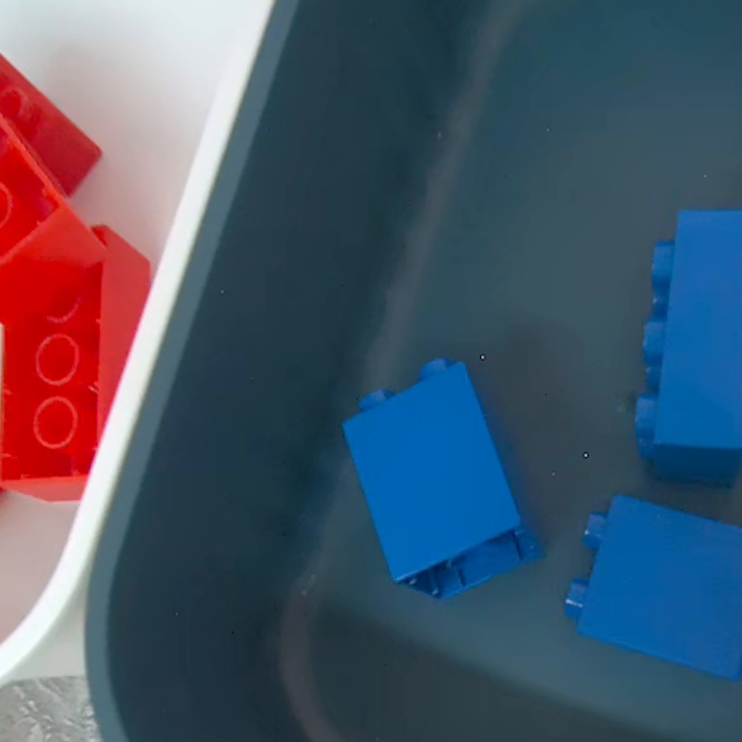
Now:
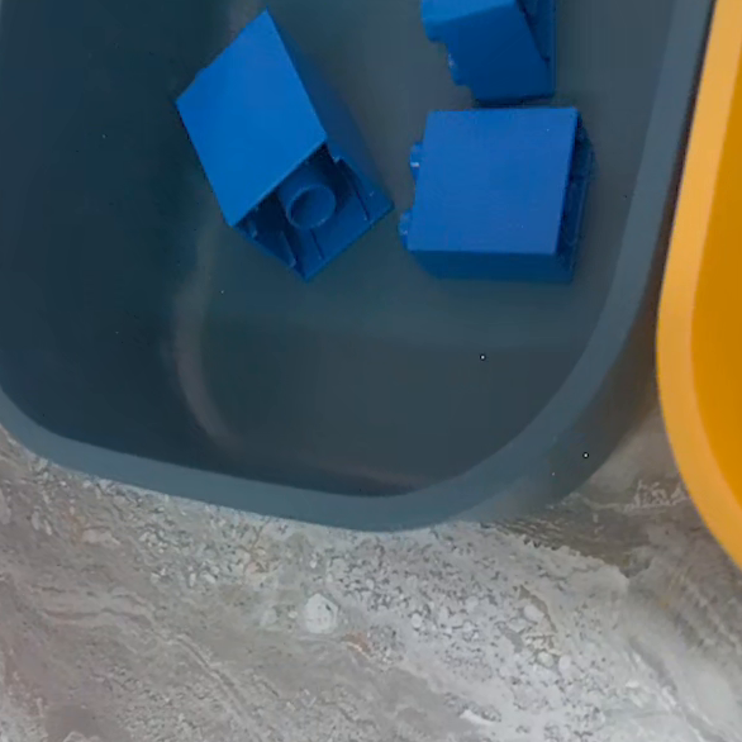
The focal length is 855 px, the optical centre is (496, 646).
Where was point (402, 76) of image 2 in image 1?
[569, 415]
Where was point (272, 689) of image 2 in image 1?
out of view
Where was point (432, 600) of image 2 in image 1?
out of view
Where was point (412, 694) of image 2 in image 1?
out of view
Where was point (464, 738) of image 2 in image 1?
out of view
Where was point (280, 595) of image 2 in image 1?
out of view
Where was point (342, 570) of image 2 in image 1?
out of view
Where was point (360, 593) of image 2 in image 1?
out of view
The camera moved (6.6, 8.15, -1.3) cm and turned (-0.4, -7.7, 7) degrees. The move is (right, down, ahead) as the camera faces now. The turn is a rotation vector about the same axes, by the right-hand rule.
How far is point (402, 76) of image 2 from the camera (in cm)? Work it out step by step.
In image 1: (569, 415)
Lens distortion: small, but non-square pixels can throw off triangulation
Depth by eye ≈ 22.7 cm
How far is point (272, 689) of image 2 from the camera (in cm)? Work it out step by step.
In image 1: out of view, so can't triangulate
Depth by eye ≈ 23.9 cm
